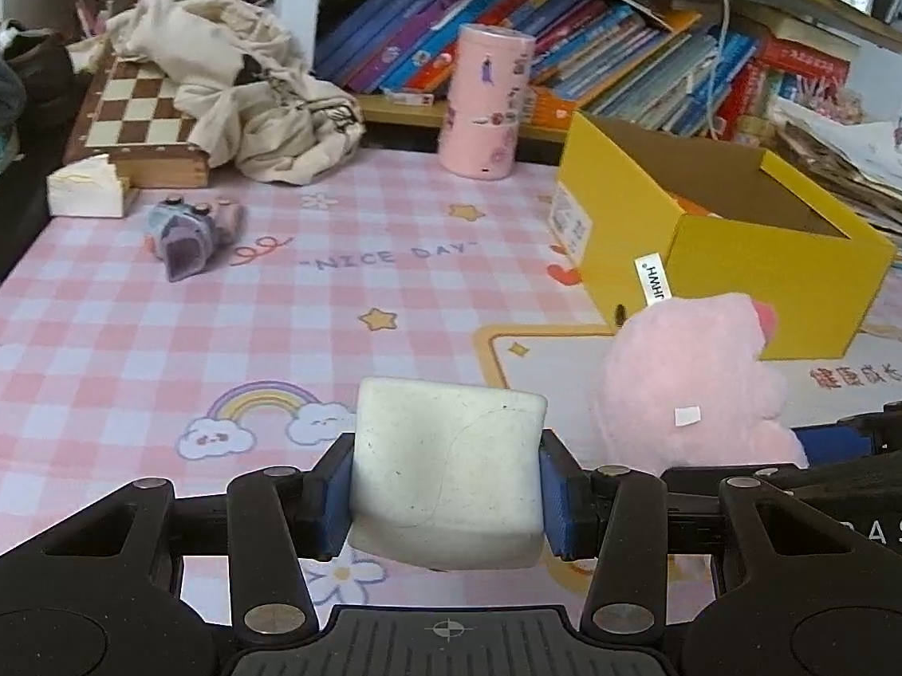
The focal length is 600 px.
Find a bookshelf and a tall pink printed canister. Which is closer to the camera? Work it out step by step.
Bookshelf: pixel (610, 46), depth ≈ 74.2 cm
Tall pink printed canister: pixel (486, 102), depth ≈ 60.1 cm
Comparison: 60.1 < 74.2
Closer to the camera: tall pink printed canister
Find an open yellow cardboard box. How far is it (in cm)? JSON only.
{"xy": [754, 261], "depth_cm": 37.7}
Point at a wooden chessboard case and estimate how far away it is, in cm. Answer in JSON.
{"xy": [139, 126], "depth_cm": 49.8}
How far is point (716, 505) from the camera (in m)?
0.090
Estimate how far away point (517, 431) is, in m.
0.140
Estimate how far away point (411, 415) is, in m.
0.140
